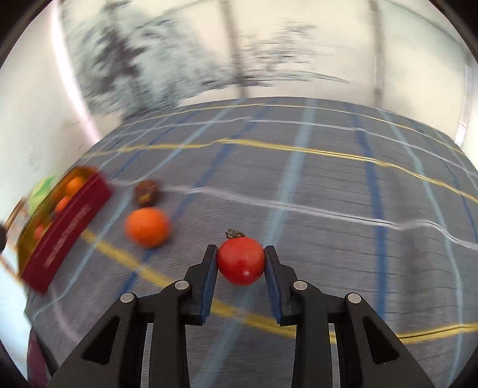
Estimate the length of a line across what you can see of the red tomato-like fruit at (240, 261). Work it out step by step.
Actual span ≈ 3.1 cm
Edges: (240, 236), (240, 285)
Apparent span = 285 - 236 = 49 px
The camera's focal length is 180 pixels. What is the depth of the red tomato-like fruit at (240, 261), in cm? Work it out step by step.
Distance = focal length * actual span / apparent span = 180 * 3.1 / 49 = 11.4 cm
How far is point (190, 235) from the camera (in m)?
0.172
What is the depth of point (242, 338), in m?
0.102
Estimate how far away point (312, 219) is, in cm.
16.2
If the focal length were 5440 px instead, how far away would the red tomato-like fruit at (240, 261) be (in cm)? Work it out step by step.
Distance = focal length * actual span / apparent span = 5440 * 3.1 / 49 = 344.2 cm
